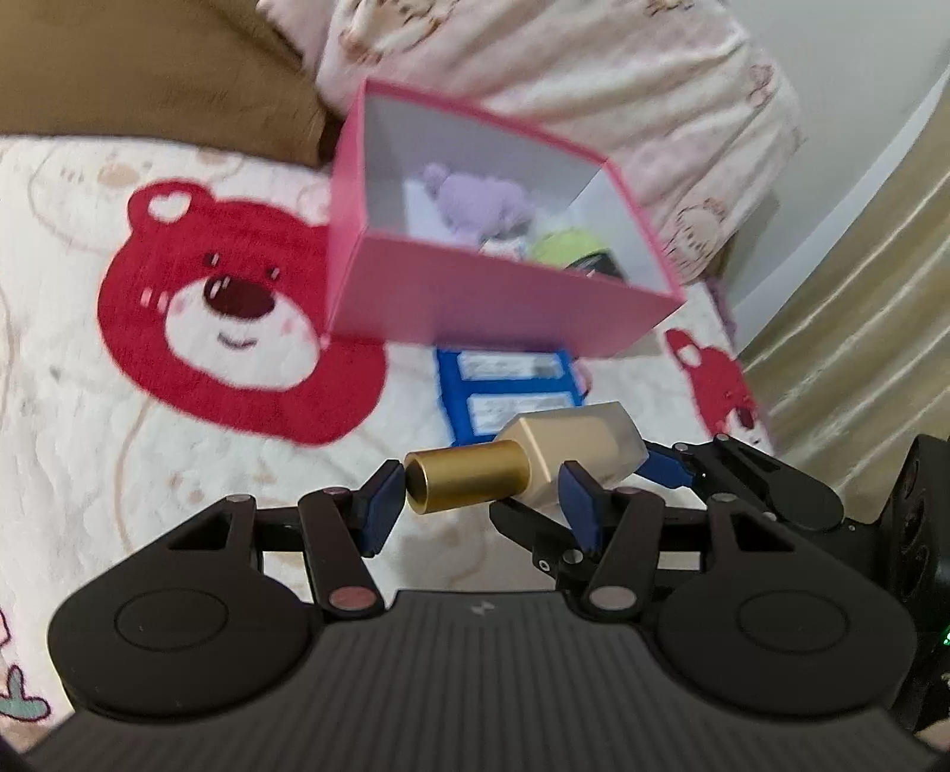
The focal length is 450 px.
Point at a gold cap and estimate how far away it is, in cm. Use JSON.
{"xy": [446, 478], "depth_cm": 15.2}
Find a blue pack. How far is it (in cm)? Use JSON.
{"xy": [486, 387], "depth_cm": 32.8}
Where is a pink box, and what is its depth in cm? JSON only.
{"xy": [401, 279], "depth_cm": 25.7}
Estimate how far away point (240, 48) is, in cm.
27.9
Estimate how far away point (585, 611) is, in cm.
5.7
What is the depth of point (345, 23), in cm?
29.0
